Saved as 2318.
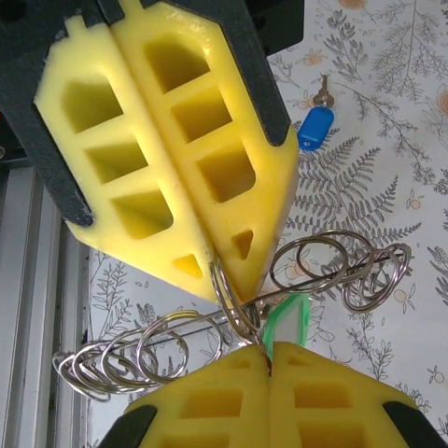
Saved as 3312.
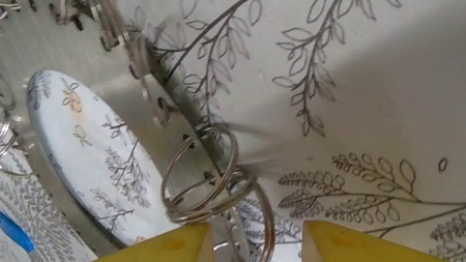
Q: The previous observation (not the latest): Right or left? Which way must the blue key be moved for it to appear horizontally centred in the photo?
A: left
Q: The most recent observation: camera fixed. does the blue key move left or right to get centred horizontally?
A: right
